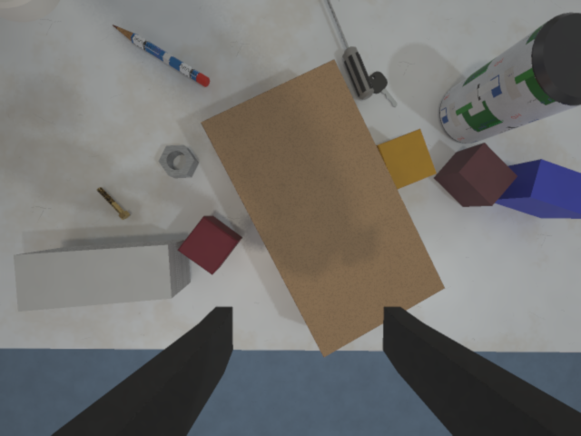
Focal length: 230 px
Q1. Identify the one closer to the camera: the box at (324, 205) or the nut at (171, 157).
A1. box

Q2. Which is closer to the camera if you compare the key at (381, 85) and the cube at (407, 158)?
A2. cube

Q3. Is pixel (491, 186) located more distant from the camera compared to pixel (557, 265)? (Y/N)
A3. N

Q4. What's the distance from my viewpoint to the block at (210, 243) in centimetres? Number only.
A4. 22.8

